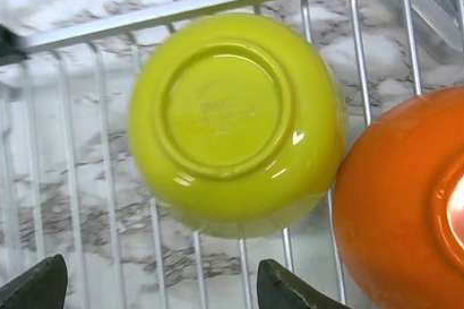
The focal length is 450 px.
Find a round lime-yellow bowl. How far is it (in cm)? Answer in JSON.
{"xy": [237, 121], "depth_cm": 18.7}
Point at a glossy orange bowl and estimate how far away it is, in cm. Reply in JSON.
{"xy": [434, 215], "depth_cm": 16.2}
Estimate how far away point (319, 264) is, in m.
0.268
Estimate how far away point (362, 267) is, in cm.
19.8
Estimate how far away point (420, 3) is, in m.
0.240
